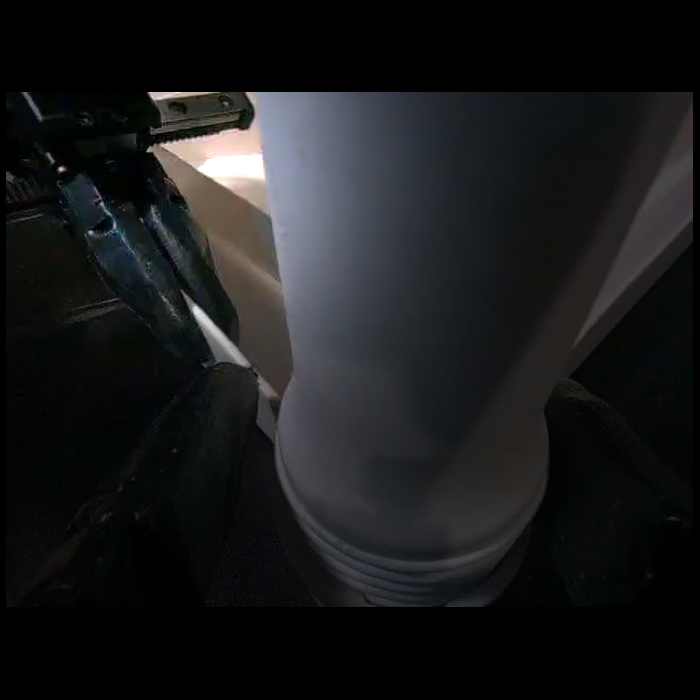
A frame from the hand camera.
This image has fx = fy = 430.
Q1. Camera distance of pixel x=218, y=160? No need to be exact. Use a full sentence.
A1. The depth of pixel x=218, y=160 is 265 mm.

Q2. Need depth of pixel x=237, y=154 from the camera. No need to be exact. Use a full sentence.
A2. Pixel x=237, y=154 has a depth from the camera of 267 mm.

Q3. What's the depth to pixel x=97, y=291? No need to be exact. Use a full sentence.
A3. The distance between the lens and pixel x=97, y=291 is 225 mm.

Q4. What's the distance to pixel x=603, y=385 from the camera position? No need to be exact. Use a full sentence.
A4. Judging by eye, pixel x=603, y=385 is 185 mm from the camera.

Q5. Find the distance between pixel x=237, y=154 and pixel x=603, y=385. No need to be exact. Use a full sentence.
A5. As the crow flies, pixel x=237, y=154 to pixel x=603, y=385 is 244 mm.

